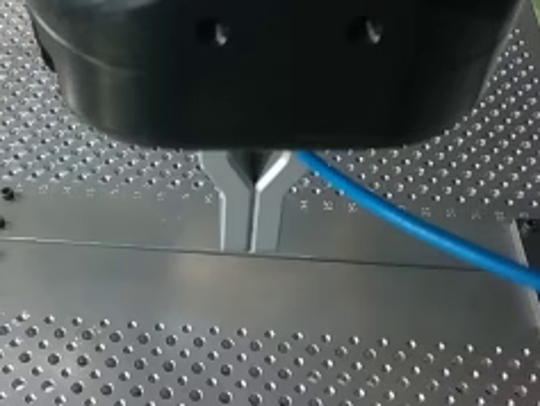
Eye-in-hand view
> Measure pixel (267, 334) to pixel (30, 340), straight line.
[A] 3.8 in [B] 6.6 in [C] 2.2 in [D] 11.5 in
[B] 6.6 in
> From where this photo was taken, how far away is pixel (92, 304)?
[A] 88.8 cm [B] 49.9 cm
[B] 49.9 cm
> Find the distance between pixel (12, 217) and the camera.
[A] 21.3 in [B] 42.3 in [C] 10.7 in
[A] 21.3 in
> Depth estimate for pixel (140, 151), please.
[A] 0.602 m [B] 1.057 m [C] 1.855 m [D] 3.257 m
[A] 0.602 m
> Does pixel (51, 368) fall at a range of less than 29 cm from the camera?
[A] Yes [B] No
[B] No
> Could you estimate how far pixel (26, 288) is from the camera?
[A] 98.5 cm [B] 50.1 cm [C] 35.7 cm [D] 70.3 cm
[B] 50.1 cm
